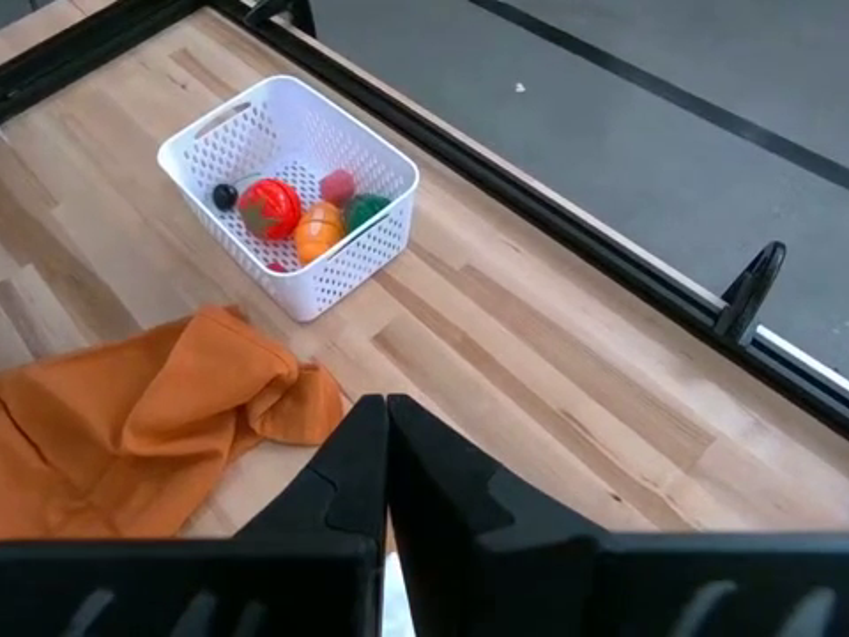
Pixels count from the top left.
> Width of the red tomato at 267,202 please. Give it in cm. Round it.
5cm
